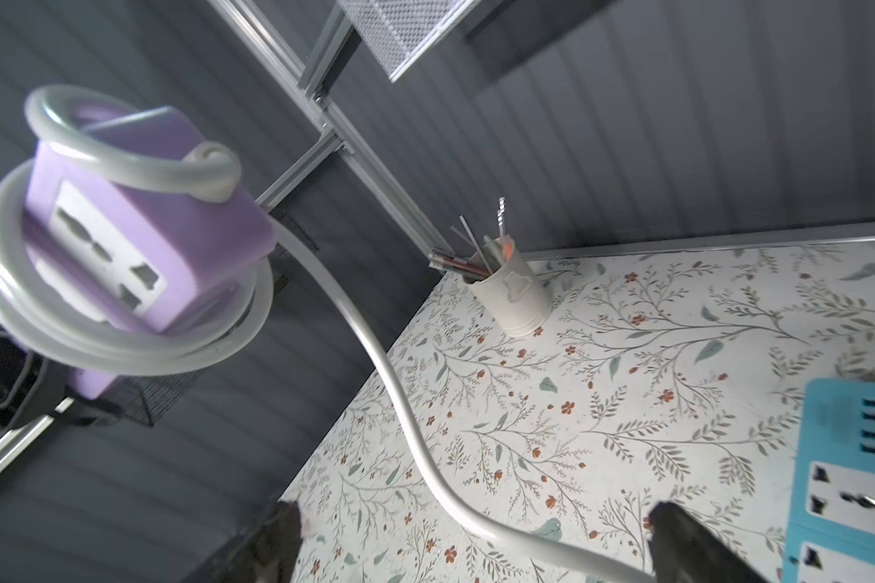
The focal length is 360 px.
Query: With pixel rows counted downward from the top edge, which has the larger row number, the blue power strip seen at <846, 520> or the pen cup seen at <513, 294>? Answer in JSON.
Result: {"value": "the blue power strip"}
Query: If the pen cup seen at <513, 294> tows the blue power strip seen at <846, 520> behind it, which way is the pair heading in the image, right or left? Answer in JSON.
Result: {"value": "left"}
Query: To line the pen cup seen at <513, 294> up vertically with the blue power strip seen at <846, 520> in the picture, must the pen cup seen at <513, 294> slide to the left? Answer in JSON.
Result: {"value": "no"}
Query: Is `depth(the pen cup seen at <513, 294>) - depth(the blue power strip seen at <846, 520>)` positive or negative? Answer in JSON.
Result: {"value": "positive"}
